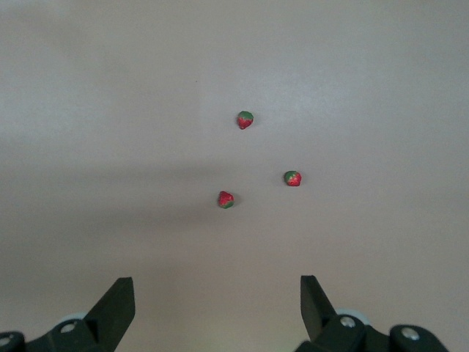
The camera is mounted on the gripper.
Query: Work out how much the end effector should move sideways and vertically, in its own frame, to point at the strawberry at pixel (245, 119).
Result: right: 3.3 centimetres, then up: 12.8 centimetres
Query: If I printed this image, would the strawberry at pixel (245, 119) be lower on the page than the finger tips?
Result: no
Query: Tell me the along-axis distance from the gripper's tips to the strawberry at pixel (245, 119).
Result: about 42.7 centimetres
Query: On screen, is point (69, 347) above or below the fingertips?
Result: below
